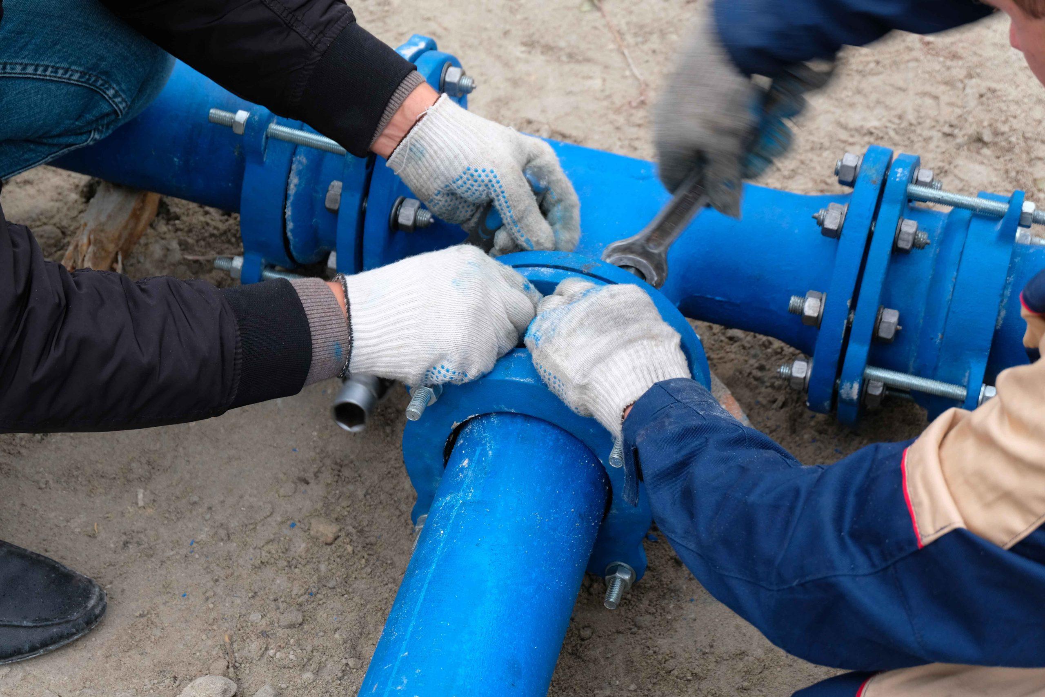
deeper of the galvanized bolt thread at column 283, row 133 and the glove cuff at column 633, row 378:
The galvanized bolt thread.
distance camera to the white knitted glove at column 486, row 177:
1.19 m.
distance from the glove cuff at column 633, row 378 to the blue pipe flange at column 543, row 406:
0.08 m.
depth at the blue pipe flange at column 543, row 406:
1.09 m.
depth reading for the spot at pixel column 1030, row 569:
0.84 m.
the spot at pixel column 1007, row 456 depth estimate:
0.85 m.
